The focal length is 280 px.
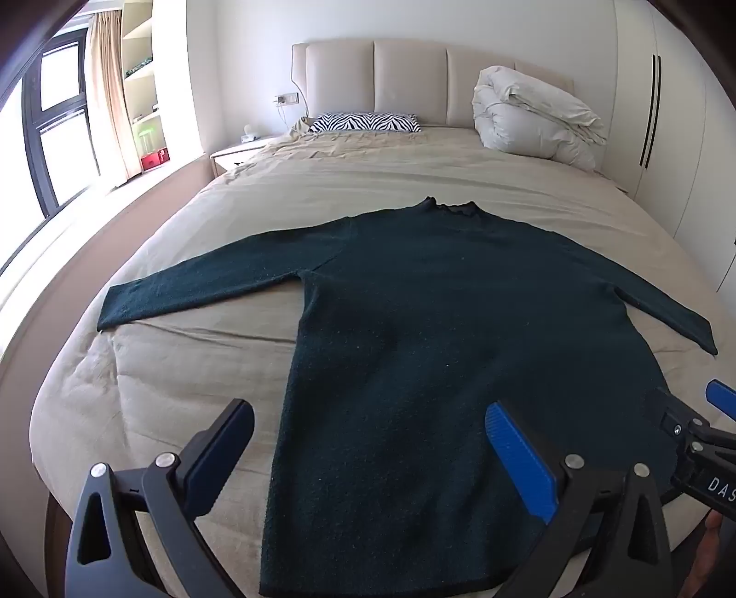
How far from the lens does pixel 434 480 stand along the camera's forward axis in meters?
0.19

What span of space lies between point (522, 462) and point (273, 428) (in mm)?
207

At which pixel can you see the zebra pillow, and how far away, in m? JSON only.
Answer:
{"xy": [365, 123], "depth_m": 1.323}

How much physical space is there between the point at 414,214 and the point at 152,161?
233.5cm

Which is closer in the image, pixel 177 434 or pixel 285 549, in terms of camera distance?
pixel 285 549

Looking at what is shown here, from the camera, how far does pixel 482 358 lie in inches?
10.52

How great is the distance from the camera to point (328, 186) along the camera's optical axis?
24.64 inches

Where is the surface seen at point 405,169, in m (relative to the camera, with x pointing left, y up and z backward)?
(-0.111, 0.435, -0.745)

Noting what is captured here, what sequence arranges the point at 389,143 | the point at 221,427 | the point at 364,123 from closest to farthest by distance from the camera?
the point at 221,427, the point at 389,143, the point at 364,123

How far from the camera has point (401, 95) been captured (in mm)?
1367

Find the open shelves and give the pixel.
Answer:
(140, 74)

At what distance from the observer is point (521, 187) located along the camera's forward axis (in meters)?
0.69

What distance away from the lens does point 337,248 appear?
40.7cm

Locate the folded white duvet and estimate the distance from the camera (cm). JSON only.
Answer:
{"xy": [533, 115], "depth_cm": 88.0}

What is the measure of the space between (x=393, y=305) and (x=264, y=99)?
2.19 m

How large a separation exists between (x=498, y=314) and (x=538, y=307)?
0.07 meters

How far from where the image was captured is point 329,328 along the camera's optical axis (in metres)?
0.30

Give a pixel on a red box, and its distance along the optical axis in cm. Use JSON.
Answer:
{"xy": [153, 158], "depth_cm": 148.6}

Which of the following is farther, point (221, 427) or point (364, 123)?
point (364, 123)

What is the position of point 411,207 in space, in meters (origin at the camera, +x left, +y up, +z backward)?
(-0.082, 0.205, -0.495)

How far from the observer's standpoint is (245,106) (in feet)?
5.16
